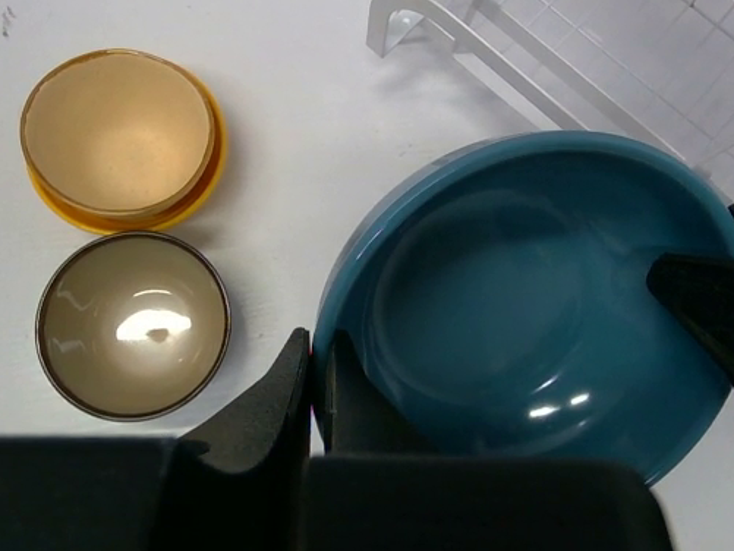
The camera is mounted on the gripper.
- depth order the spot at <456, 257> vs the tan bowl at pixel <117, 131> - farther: the tan bowl at pixel <117, 131>
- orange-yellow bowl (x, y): <210, 167>
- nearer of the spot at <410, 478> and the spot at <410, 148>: the spot at <410, 478>
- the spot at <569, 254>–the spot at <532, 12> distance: 13.8 in
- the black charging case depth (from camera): can't see any black charging case
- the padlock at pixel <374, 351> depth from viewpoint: not in frame
